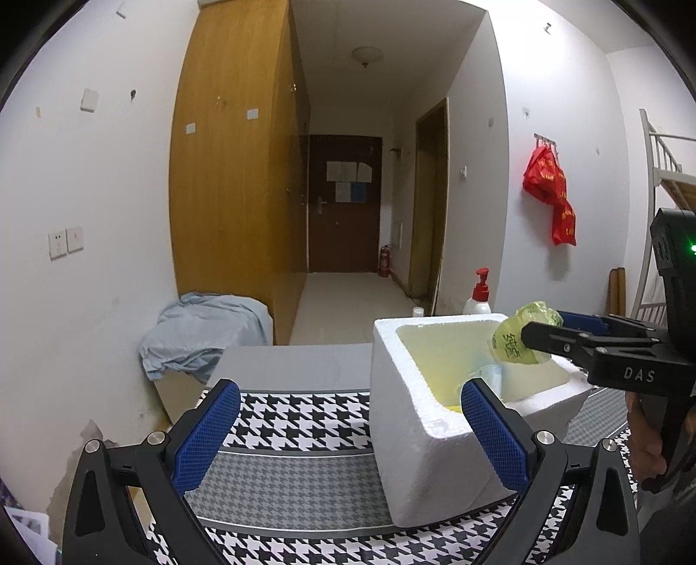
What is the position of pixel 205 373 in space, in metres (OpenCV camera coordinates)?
(-0.585, 0.287, 0.951)

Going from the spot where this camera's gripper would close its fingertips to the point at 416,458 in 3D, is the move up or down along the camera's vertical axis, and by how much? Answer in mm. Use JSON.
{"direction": "down", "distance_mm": 71}

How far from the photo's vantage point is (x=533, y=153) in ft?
3.568

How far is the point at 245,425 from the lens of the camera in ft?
1.088

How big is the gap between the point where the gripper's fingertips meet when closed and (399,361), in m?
0.095

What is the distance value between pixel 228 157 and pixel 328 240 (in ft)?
8.889

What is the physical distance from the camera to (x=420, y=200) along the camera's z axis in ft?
8.635

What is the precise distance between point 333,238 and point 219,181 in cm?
269.6

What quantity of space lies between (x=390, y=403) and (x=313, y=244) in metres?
3.738

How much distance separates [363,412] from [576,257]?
188.9 cm

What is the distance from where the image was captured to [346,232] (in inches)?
148.92

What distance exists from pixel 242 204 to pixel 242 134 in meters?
0.380

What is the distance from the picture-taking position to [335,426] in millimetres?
345

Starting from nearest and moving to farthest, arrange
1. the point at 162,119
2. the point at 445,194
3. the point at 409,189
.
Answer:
the point at 162,119 → the point at 445,194 → the point at 409,189

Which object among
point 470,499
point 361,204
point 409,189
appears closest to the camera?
point 470,499

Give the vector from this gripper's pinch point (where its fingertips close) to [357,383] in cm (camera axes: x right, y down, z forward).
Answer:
(1.3, 10.3, 30.8)

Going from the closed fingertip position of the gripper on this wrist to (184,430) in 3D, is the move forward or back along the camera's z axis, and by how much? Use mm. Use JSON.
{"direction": "back", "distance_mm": 61}

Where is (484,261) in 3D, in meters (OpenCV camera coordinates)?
(0.839, -0.253, 1.507)

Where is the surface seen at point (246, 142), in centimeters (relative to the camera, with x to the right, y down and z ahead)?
(-51.8, -80.0, 109.5)

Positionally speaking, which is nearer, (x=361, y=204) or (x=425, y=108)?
(x=425, y=108)

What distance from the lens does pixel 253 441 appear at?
0.306 metres

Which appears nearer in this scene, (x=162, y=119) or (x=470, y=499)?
(x=470, y=499)

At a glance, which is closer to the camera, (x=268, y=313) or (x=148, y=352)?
(x=148, y=352)

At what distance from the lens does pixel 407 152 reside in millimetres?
2795

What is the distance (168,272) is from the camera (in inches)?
48.43

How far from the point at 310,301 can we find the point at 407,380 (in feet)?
8.889

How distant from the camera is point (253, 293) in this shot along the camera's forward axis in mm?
1386
